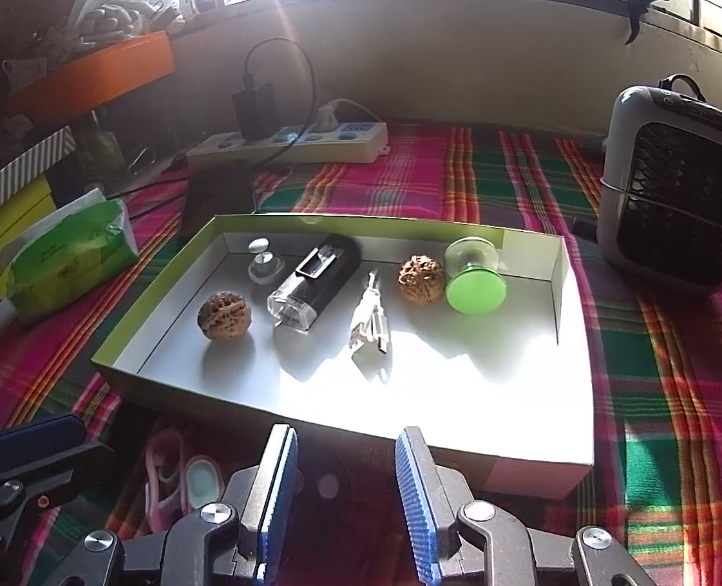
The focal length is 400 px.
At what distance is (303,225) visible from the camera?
0.259 meters

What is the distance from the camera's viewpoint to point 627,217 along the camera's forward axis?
20.9 cm

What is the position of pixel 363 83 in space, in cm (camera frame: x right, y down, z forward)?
(0.6, -29.3, 49.8)

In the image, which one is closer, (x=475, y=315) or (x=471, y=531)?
(x=471, y=531)

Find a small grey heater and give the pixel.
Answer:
(679, 196)

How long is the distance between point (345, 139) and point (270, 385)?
0.971 ft

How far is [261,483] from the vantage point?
85 mm

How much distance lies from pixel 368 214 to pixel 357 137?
133mm

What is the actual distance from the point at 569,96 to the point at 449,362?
0.444 m

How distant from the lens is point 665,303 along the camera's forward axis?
0.690 feet

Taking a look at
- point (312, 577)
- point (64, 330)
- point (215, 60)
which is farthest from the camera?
point (215, 60)

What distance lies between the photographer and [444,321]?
21.5 centimetres

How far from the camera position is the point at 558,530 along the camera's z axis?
0.124 m

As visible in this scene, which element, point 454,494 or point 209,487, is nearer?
point 454,494

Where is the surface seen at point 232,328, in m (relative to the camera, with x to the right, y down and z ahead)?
(-0.070, 0.019, 0.208)

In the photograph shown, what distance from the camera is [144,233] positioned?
0.351 meters

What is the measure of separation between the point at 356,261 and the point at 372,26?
0.388 metres

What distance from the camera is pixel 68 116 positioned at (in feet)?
1.276
